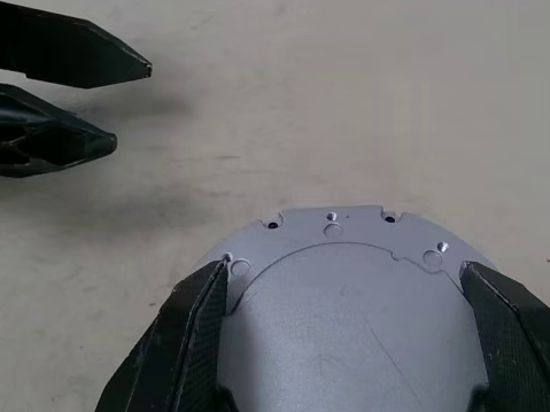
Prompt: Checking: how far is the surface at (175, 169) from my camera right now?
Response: About 0.176 m.

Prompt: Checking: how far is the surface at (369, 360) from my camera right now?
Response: About 0.090 m.

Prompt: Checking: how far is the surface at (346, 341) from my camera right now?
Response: About 0.093 m.

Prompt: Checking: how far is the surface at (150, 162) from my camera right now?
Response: About 0.180 m.

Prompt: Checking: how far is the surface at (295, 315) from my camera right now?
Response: About 0.098 m.

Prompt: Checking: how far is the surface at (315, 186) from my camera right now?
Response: About 0.164 m.

